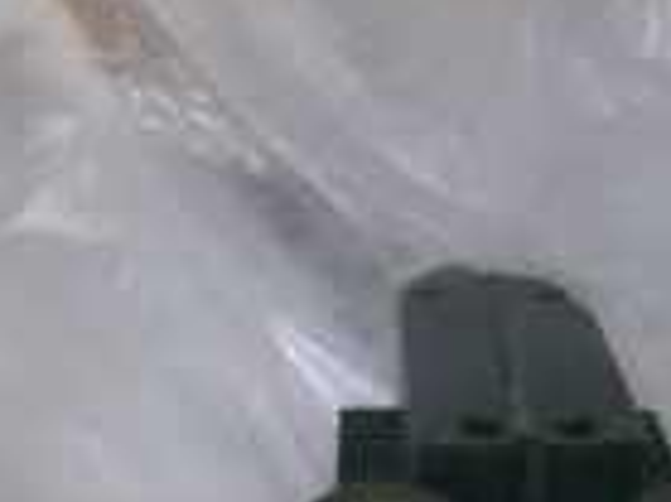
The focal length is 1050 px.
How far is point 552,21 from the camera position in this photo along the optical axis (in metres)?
0.156

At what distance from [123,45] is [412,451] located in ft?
0.348

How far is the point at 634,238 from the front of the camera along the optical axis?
14.4 centimetres

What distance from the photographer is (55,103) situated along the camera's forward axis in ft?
0.542

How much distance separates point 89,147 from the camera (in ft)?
0.534

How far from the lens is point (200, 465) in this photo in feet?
0.470

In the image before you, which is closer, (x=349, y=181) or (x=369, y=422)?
(x=369, y=422)

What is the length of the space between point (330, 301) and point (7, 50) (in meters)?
0.067

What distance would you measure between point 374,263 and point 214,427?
1.24 inches

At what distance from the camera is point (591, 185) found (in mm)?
146

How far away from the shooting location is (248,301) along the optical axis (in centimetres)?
14.8

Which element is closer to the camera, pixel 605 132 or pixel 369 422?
pixel 369 422

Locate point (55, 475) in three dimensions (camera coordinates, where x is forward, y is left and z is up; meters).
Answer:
(0.146, 0.038, -0.031)

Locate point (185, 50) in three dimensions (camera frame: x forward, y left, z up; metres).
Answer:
(0.163, 0.023, 0.030)

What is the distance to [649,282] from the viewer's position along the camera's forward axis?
0.143 m

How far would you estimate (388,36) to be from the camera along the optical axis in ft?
0.520

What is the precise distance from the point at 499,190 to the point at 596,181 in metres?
0.014

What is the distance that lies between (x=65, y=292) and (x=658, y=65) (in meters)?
0.093

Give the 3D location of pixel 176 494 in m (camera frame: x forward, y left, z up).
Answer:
(0.143, 0.021, -0.033)
